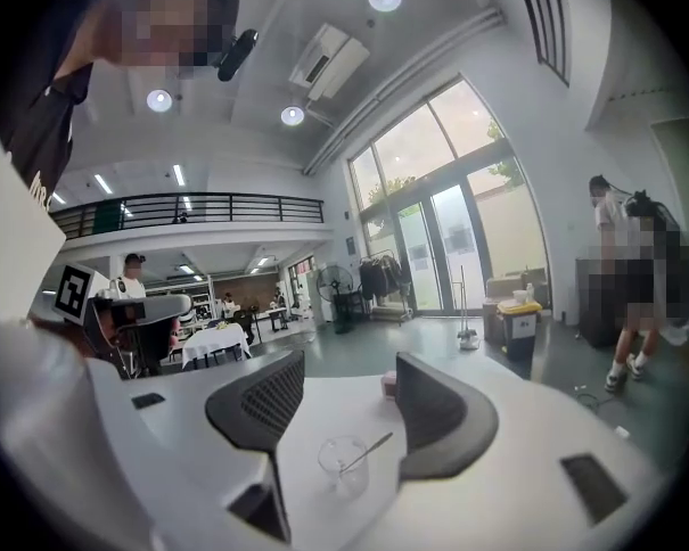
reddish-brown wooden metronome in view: no
